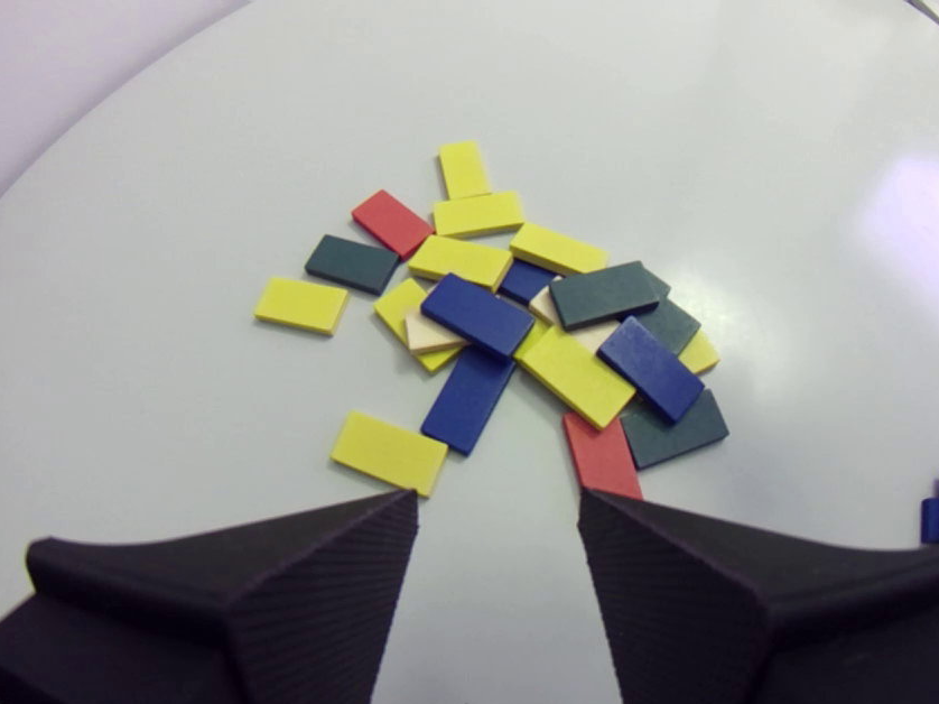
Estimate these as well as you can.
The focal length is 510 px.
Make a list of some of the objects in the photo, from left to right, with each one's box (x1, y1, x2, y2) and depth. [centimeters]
- yellow rectangular block: [254, 278, 348, 335], 21.6 cm
- yellow rectangular block: [331, 410, 448, 497], 18.8 cm
- red rectangular block: [352, 191, 434, 260], 23.3 cm
- yellow rectangular block: [373, 278, 461, 373], 21.5 cm
- yellow rectangular block: [408, 235, 513, 291], 21.5 cm
- blue rectangular block: [420, 350, 515, 455], 19.6 cm
- blue rectangular block: [421, 275, 533, 356], 19.9 cm
- yellow rectangular block: [434, 192, 524, 237], 23.4 cm
- yellow rectangular block: [438, 140, 490, 200], 24.5 cm
- blue rectangular block: [499, 259, 558, 305], 21.7 cm
- yellow rectangular block: [510, 222, 607, 275], 21.8 cm
- yellow rectangular block: [520, 327, 634, 428], 19.6 cm
- red rectangular block: [563, 413, 643, 499], 18.6 cm
- blue rectangular block: [598, 317, 705, 422], 19.3 cm
- dark green rectangular block: [621, 389, 728, 469], 18.9 cm
- yellow rectangular block: [678, 330, 719, 374], 20.2 cm

